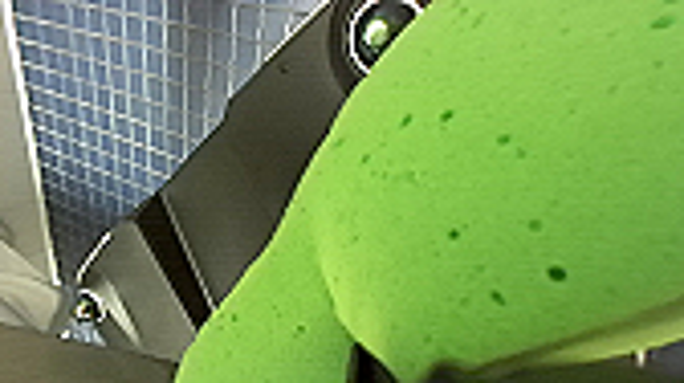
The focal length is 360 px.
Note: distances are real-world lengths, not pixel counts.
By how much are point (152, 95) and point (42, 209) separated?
0.63 m

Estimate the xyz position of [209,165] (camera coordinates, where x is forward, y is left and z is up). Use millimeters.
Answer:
(405, 140, 34)

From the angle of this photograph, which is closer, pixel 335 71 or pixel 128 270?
pixel 335 71

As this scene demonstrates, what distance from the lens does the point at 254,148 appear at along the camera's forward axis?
326mm

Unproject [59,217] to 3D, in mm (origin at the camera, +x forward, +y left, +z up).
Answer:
(1013, 783, -67)

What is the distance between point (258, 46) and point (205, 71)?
124mm

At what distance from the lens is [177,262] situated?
44.1cm

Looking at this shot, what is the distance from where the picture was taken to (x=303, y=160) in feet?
0.99

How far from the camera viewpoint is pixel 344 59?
25.9 cm

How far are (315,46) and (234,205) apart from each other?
7.91 inches

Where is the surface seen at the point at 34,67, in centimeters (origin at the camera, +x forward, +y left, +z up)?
(84.2, 71.1, 30.5)

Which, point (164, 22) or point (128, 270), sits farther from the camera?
point (164, 22)

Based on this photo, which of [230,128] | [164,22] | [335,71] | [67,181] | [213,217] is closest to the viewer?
[335,71]

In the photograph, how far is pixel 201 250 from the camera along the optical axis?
437mm

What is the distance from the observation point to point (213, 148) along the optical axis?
1.305 ft

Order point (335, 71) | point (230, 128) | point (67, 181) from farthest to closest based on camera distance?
point (67, 181) > point (230, 128) > point (335, 71)

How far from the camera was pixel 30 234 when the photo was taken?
1021 millimetres

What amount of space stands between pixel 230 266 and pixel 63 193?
32.52 inches

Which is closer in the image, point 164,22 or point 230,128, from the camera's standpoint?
point 230,128

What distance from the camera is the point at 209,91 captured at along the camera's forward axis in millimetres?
654

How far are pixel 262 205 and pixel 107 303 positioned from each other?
0.30 meters

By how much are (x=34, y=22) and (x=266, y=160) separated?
0.85 metres

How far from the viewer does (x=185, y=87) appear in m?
0.67
